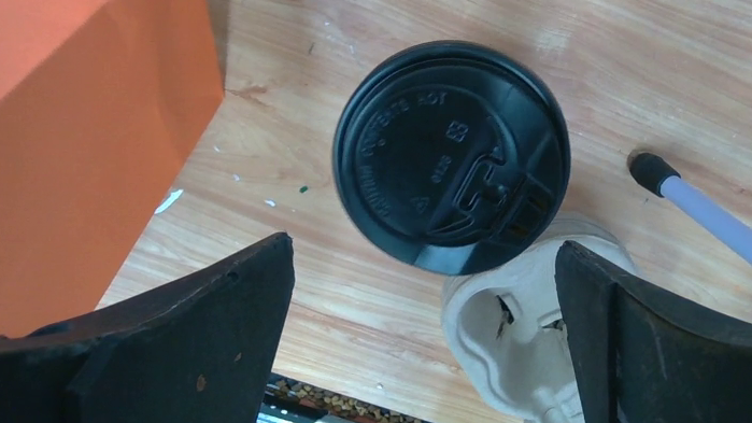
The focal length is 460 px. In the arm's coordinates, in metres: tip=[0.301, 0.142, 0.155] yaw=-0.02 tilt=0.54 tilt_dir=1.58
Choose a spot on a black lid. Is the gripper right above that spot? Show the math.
Black lid: pixel (451, 147)
Going straight down, the gripper lands at: (427, 215)
Error right in the image ≈ 0.008 m
Error up in the image ≈ 0.025 m
Image right, in the arm's axes = (cos(yaw), sin(yaw)) = (cos(-0.02), sin(-0.02)) = (1.000, -0.020)
Image up, in the arm's axes = (-sin(yaw), cos(yaw)) = (0.020, 1.000)
Move = error right · image right + error up · image up = 0.008 · (1.000, -0.020) + 0.025 · (0.020, 1.000) = (0.009, 0.025) m
New position = tip + move = (0.301, 0.142) + (0.009, 0.025) = (0.310, 0.167) m
Distance to move = √(0.009² + 0.025²) = 0.027 m
Lined up (within 0.02 m)? 0.027 ≥ 0.02, so no
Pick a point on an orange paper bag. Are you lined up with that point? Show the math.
Orange paper bag: pixel (105, 78)
Going straight down, the gripper lands at: (427, 215)
Error right in the image ≈ -0.119 m
Error up in the image ≈ 0.051 m
Image right, in the arm's axes = (cos(yaw), sin(yaw)) = (cos(-0.02), sin(-0.02)) = (1.000, -0.020)
Image up, in the arm's axes = (-sin(yaw), cos(yaw)) = (0.020, 1.000)
Move = error right · image right + error up · image up = -0.119 · (1.000, -0.020) + 0.051 · (0.020, 1.000) = (-0.118, 0.053) m
New position = tip + move = (0.301, 0.142) + (-0.118, 0.053) = (0.183, 0.195) m
Distance to move = √((-0.118)² + 0.053²) = 0.129 m
Lined up (within 0.02 m)? 0.129 ≥ 0.02, so no
